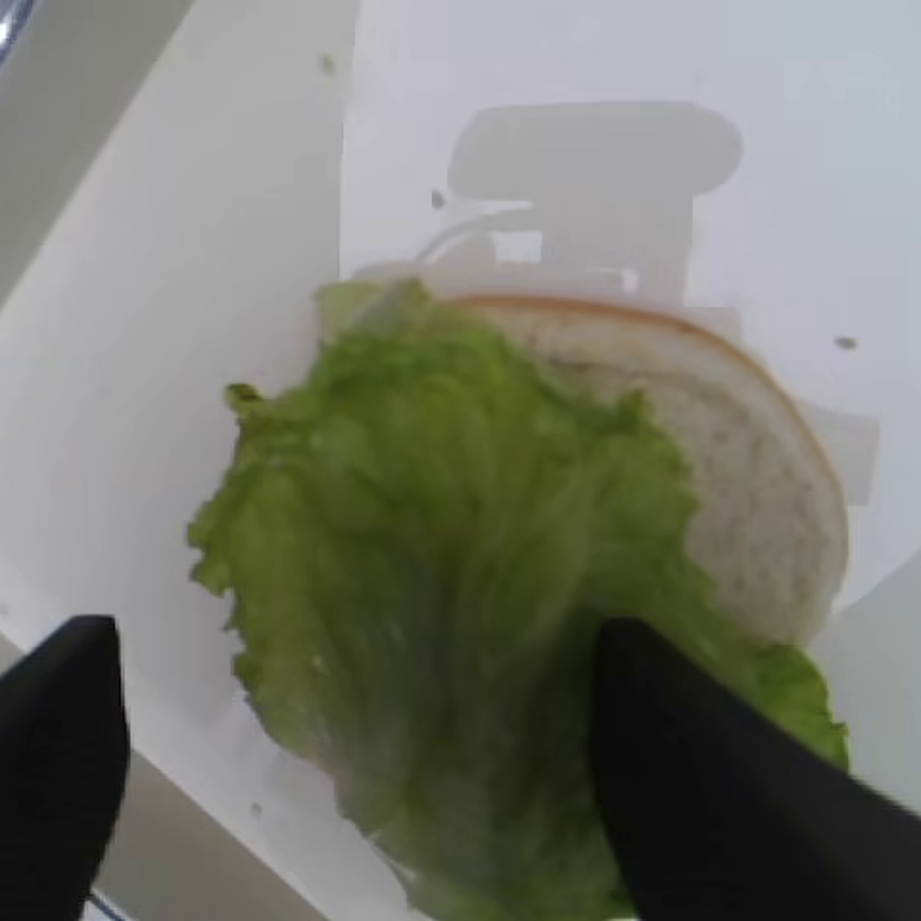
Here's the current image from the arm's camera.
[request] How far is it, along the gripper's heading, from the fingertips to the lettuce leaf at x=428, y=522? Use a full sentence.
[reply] Counting only the direction the gripper points, the lettuce leaf at x=428, y=522 is ahead of the jaw tips by 0.008 meters.
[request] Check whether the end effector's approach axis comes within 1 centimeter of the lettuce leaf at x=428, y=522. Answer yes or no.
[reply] No.
